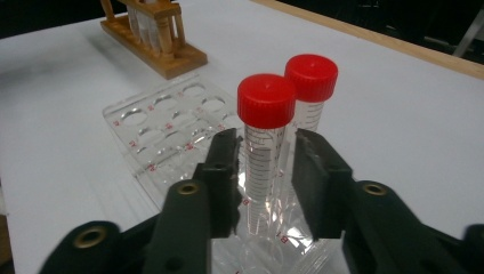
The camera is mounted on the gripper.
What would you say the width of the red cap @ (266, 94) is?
about 0.8 in

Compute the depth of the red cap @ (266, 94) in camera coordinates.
about 3.3 in

